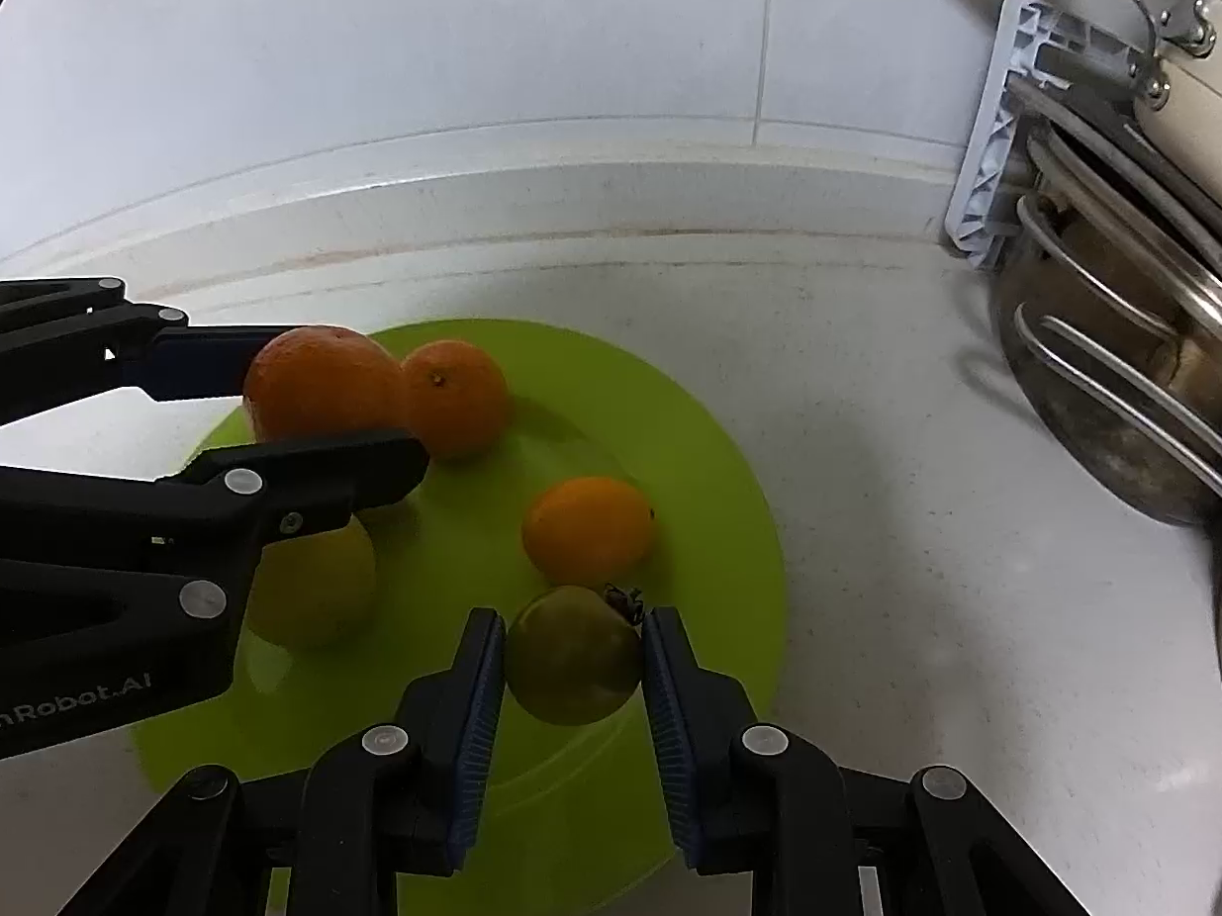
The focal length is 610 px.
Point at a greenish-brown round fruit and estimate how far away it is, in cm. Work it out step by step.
Pixel: (572, 657)
Edges: (521, 610), (619, 708)
Apparent span = √((619 − 521)² + (708 − 610)²) = 139 px
True span ≈ 2.6 cm
Depth = focal length × true span / apparent span = 610 × 2.6 / 139 = 11.4 cm
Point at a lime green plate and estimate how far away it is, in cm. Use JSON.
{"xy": [572, 813], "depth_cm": 13.8}
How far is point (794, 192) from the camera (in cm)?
29.1
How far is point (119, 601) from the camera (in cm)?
6.3
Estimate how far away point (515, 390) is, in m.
0.227
